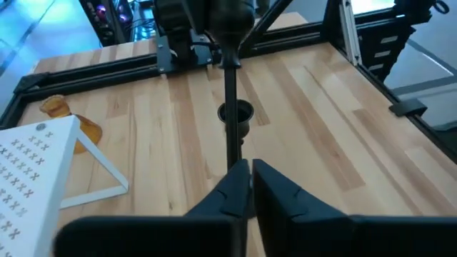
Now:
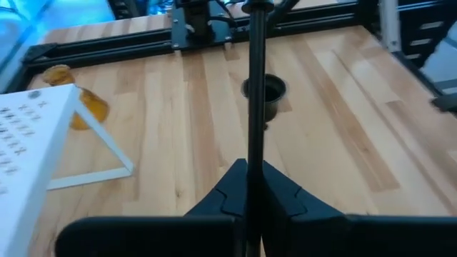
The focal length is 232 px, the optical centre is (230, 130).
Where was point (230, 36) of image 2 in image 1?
[211, 58]
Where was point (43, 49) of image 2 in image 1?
[35, 79]
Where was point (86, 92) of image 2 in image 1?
[80, 118]
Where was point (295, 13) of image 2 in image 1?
[270, 33]
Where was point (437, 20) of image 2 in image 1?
[394, 34]
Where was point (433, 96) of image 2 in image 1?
[391, 103]
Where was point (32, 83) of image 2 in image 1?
[26, 112]
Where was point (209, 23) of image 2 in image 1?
[192, 47]
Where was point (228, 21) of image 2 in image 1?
[208, 45]
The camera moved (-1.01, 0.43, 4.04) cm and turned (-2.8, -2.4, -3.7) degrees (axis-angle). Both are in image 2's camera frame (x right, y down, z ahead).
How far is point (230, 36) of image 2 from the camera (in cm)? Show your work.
In image 1: (211, 58)
Lens distortion: small
With the camera's turn undone = (211, 58) rotated by (2.8, 2.4, 3.7) degrees = (226, 45)
Shift in y = 45 - 36 = 9 px, too small to triangulate
Depth: about 49.8 cm
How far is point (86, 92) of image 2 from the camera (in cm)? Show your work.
In image 1: (80, 118)
Lens distortion: small
With the camera's turn undone = (80, 118) rotated by (2.8, 2.4, 3.7) degrees = (94, 98)
Shift in x = 94 - 86 = 8 px, too small to triangulate
Depth: about 38.7 cm
